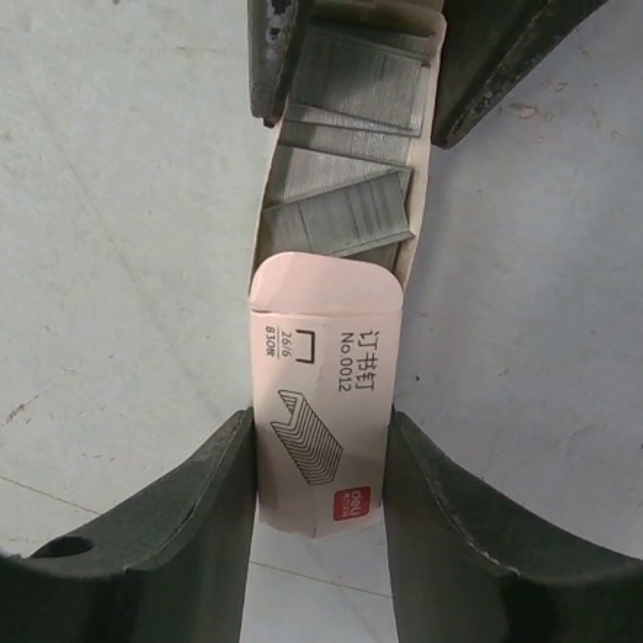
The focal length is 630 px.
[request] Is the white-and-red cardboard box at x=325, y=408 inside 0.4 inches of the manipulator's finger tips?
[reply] No.
